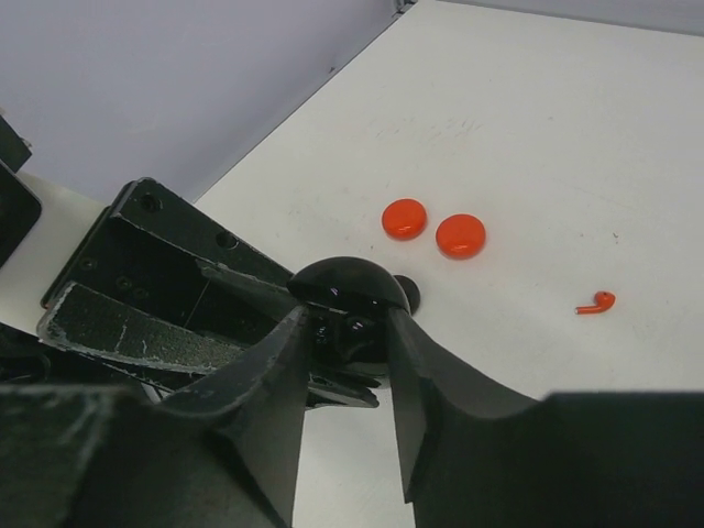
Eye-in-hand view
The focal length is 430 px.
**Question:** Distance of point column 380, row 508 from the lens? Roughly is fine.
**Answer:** approx. 335 mm

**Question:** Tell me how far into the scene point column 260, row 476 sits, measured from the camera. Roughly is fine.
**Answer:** approx. 77 mm

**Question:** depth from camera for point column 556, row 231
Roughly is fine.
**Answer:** approx. 414 mm

